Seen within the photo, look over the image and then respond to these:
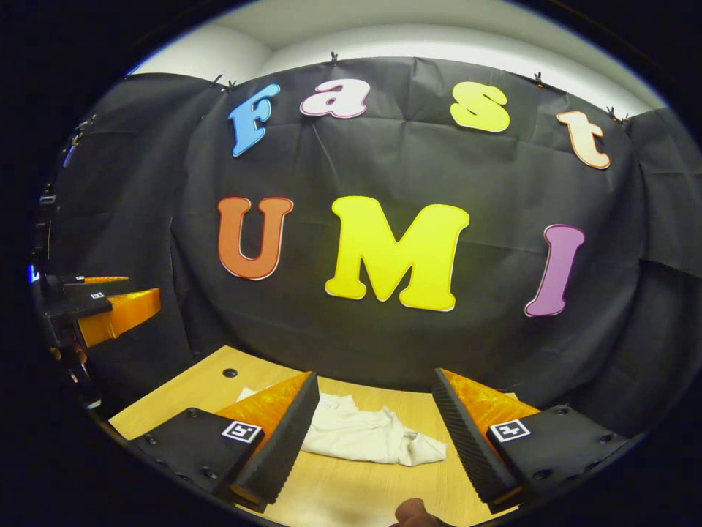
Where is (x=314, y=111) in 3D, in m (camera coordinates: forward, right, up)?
(0.652, -0.148, 0.597)

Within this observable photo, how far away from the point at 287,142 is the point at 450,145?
51.6 centimetres

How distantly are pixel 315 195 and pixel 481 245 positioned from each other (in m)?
0.49

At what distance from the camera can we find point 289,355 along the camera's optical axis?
778 millimetres

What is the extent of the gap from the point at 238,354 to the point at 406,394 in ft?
2.21

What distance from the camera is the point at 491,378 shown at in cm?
58.6

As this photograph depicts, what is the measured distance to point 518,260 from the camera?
0.52 m

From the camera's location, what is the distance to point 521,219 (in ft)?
1.67

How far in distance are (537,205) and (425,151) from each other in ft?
1.21

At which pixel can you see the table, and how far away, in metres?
(202, 395), 0.522 metres

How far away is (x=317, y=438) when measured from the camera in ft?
1.46

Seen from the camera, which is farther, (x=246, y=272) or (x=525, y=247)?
(x=246, y=272)

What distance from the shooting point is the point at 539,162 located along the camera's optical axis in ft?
1.54

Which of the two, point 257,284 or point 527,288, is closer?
point 527,288

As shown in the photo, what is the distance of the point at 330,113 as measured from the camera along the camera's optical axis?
2.097ft

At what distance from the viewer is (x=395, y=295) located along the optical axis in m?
0.64

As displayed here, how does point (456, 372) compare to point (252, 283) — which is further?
point (252, 283)

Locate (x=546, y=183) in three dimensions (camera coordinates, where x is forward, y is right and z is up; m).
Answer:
(0.472, 0.562, 0.278)
